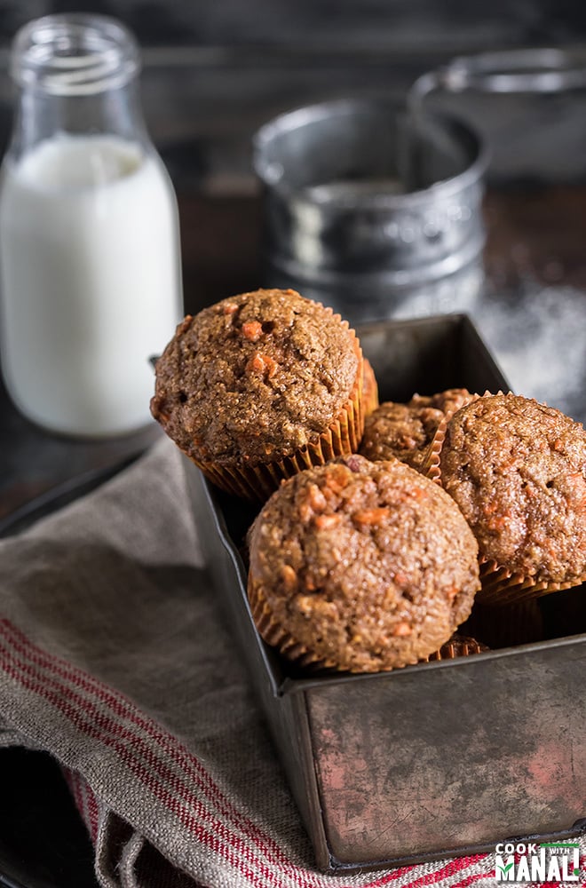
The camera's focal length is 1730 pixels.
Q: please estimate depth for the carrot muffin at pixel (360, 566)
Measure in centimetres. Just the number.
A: 47.6
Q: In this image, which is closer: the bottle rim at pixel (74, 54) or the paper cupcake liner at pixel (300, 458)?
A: paper cupcake liner
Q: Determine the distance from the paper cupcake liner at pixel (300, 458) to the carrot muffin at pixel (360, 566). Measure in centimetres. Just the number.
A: 5.8
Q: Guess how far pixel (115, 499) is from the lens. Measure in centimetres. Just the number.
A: 67.1
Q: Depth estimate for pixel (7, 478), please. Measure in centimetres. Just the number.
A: 76.7
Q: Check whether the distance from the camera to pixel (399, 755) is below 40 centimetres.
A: No
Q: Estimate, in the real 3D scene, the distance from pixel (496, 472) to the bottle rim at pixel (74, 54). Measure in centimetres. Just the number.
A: 31.3
